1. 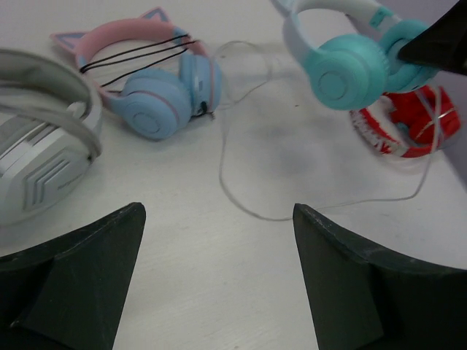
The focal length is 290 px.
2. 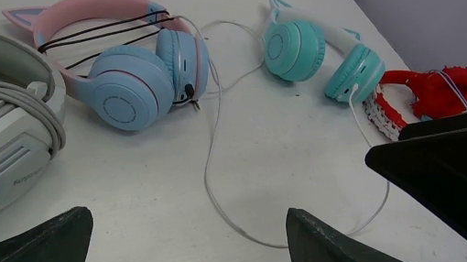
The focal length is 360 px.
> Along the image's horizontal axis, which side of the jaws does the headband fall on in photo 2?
left
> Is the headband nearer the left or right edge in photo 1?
right
